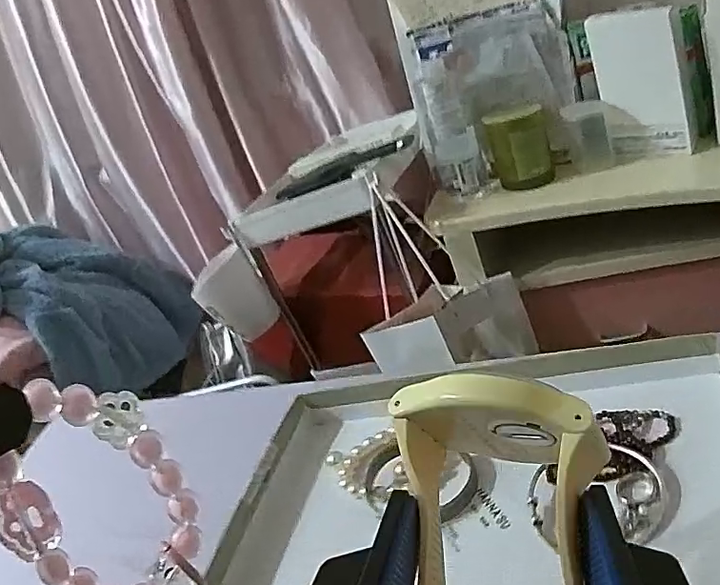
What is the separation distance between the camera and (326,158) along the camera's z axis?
0.900 meters

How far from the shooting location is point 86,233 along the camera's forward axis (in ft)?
4.552

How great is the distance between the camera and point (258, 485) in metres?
0.368

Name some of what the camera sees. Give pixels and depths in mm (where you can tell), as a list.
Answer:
- yellow watch [490, 426]: 124 mm
- pink bead bracelet [157, 472]

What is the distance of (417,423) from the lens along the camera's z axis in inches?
5.13

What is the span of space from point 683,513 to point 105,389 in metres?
1.048

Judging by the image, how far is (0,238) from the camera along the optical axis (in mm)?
1140

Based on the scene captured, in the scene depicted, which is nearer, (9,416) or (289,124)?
(9,416)

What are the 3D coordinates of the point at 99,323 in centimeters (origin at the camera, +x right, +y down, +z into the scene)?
(-52.5, 4.7, 109.3)

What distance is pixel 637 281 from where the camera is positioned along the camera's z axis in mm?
674

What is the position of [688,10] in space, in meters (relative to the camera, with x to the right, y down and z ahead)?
(0.377, -0.366, 0.585)

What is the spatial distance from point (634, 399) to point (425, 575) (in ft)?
0.830

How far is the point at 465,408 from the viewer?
12.2 cm

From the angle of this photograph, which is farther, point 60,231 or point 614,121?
point 60,231

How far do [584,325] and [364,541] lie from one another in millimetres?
512

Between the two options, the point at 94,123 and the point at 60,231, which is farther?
the point at 60,231

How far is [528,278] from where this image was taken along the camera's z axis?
709mm

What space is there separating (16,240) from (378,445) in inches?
45.70
